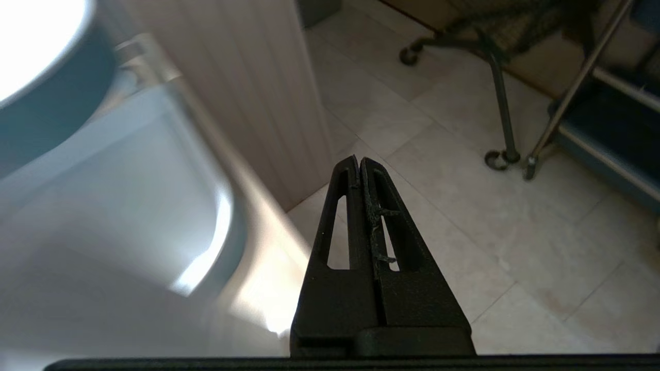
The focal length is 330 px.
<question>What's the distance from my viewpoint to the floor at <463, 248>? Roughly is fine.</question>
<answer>124 centimetres</answer>
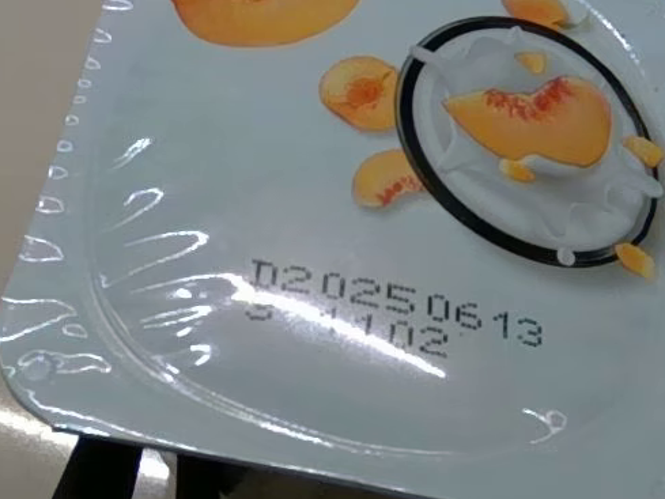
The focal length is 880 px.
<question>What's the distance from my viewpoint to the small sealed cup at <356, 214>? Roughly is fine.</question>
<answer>8 centimetres</answer>
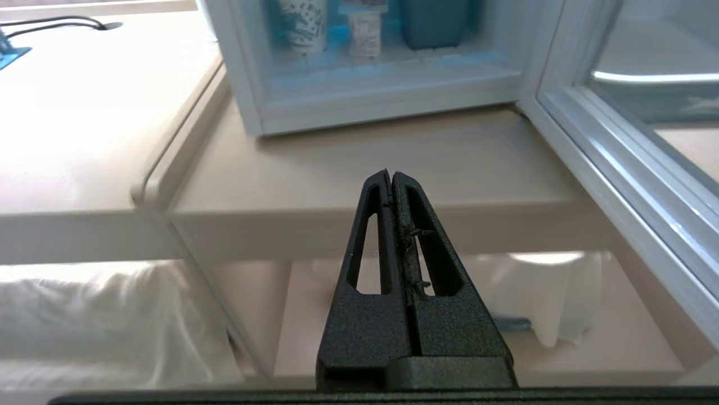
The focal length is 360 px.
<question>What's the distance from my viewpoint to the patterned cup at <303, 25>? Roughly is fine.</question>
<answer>49 centimetres</answer>
